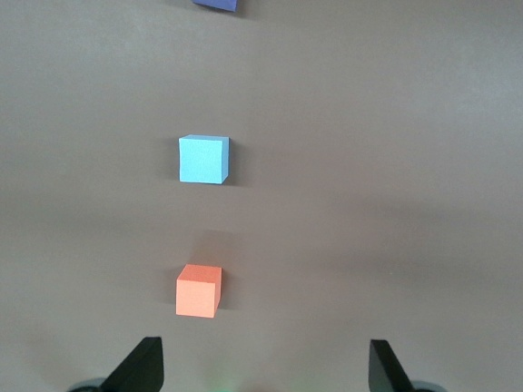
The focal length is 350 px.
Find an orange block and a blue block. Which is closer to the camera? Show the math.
Orange block: at (198, 285), depth ≈ 54.4 cm
Blue block: at (202, 153), depth ≈ 47.7 cm
Compare the depths: 47.7 < 54.4
Answer: blue block
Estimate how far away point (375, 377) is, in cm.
13.9
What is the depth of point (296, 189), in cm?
56.0
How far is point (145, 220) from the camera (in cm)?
56.8
